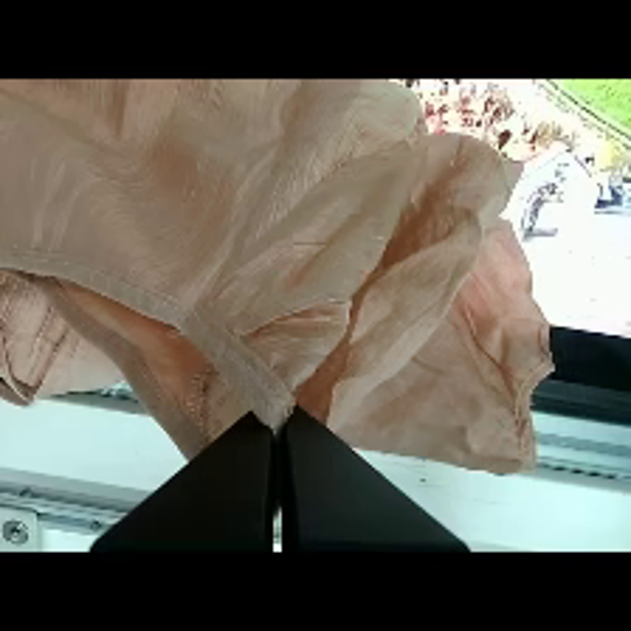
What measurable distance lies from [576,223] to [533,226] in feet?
0.074

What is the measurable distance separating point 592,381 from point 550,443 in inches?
1.91

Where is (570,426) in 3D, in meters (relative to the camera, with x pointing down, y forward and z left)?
(0.049, 0.411, -0.188)

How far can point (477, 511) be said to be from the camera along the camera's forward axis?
17.41 inches

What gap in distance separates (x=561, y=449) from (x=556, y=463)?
1.0cm

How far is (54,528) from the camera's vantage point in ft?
1.576

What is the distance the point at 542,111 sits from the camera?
34.1 cm

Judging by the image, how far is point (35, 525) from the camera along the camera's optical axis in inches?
18.89

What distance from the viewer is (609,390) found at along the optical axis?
39.9cm

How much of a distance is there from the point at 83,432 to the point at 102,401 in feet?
0.097

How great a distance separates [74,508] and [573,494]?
34.9cm

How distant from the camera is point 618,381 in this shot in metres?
0.397

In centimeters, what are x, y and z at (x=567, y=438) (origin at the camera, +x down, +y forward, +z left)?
(5.7, 41.5, -18.8)

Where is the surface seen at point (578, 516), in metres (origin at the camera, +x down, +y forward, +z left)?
(0.114, 0.438, -0.206)

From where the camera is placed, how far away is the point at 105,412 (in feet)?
1.457

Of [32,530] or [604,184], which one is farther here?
[32,530]

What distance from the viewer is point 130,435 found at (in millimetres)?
448

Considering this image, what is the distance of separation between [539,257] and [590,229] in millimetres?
30

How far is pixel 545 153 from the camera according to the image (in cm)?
34.8
